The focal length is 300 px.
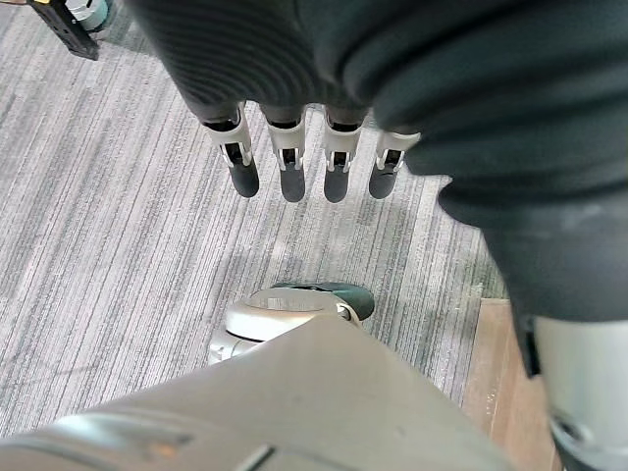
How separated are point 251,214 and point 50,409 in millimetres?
416

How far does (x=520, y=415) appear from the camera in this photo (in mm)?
410

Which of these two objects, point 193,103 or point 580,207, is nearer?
point 580,207

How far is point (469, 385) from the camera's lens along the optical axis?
1.574 ft

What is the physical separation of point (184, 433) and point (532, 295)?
0.10m

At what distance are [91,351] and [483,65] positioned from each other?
23.10 inches

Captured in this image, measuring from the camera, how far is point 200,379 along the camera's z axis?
0.12 metres

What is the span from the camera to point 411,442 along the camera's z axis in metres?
0.10

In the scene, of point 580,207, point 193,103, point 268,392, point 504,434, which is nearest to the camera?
point 580,207

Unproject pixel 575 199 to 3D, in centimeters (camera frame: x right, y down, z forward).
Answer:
(4.5, -0.8, 5.3)

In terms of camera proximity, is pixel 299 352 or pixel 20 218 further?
pixel 20 218

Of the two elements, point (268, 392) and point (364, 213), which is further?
point (364, 213)

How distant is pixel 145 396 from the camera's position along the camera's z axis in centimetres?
10.7

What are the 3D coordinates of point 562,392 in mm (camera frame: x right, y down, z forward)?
(57, 35, 70)

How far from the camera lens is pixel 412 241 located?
505 millimetres

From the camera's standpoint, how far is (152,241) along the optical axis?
1.577ft

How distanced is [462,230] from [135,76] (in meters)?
0.62

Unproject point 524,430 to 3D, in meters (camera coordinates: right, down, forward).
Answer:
(0.268, 0.245, 0.396)

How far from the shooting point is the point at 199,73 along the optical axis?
7.8 cm

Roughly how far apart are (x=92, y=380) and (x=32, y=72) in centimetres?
52.2

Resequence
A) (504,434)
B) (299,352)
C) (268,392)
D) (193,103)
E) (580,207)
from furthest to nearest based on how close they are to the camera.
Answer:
(504,434), (299,352), (268,392), (193,103), (580,207)

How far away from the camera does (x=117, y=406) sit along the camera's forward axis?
0.10 metres

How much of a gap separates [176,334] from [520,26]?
1.720 feet
